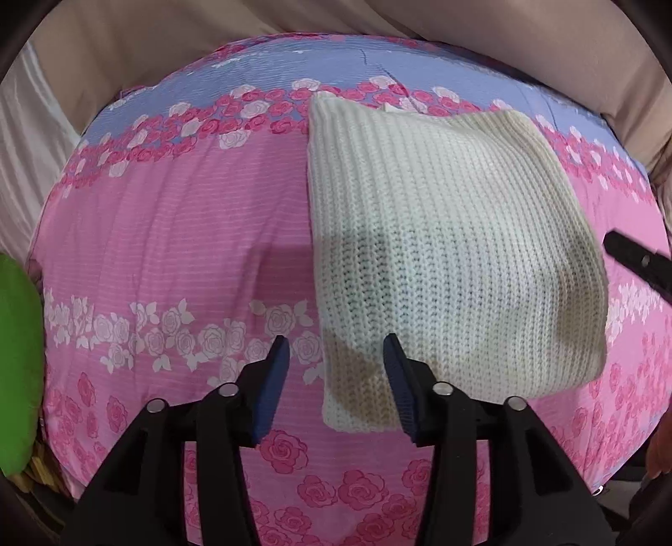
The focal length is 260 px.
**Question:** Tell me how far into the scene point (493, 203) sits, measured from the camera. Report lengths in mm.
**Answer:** 140

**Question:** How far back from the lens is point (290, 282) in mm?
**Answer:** 192

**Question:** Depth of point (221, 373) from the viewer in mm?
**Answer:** 170

